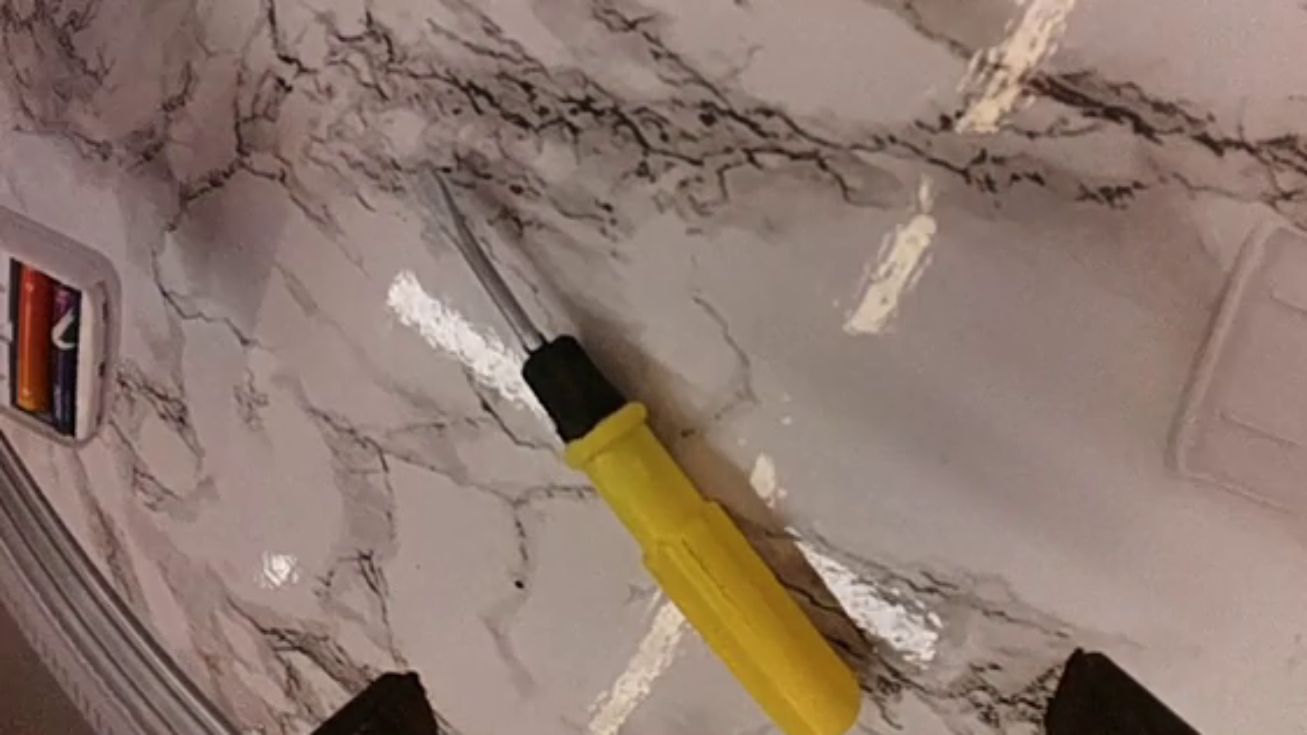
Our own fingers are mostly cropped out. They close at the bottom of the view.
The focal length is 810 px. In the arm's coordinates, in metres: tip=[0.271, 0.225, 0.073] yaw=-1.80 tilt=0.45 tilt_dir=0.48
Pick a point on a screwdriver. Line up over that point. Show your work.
Screwdriver: pixel (703, 563)
Going straight down, the gripper lands at: (838, 531)
Gap right in the image ≈ -0.022 m
Gap up in the image ≈ -0.002 m
Image right, in the arm's axes = (cos(yaw), sin(yaw)) = (cos(-1.80), sin(-1.80)) = (-0.227, -0.974)
Image up, in the arm's axes = (-sin(yaw), cos(yaw)) = (0.974, -0.227)
Move = gap right * image right + gap up * image up = -0.022 * (-0.227, -0.974) + (-0.002) * (0.974, -0.227) = (0.003, 0.022) m
Goal = tip + move = (0.271, 0.225) + (0.003, 0.022) = (0.274, 0.247) m
Distance to move = sqrt(0.003^2 + 0.022^2) = 0.022 m
Already lined up (within 0.02 m)? 0.022 >= 0.02, so no
